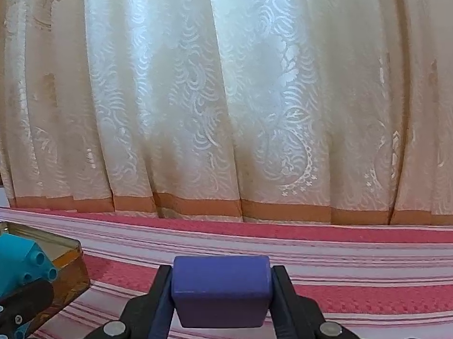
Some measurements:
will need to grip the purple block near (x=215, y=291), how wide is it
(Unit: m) 0.038 m
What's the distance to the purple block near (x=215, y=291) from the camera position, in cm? 10.4 cm
